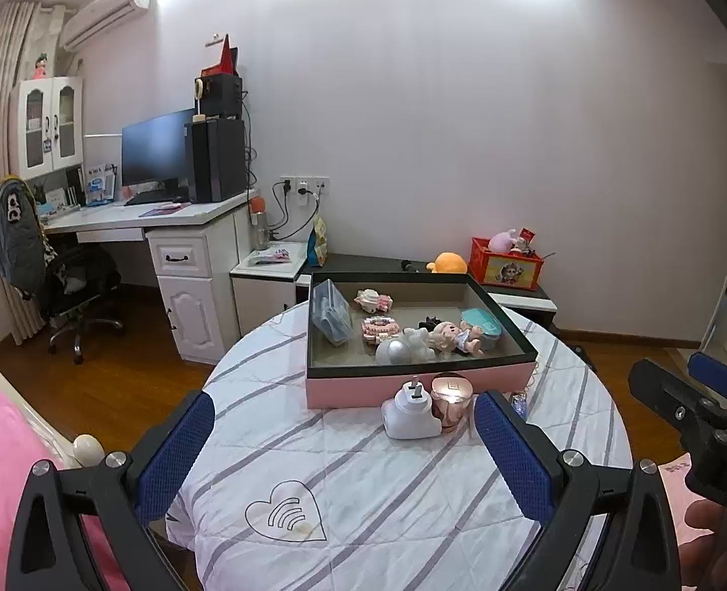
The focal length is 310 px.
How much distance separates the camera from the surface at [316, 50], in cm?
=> 114.7 cm.
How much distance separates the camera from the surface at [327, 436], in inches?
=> 11.7 in.
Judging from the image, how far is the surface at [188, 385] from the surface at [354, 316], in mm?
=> 1128 mm.
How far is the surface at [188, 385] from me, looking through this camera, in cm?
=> 122.8 cm.
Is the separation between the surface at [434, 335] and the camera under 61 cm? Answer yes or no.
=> Yes.
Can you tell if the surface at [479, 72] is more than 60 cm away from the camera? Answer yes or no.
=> Yes.
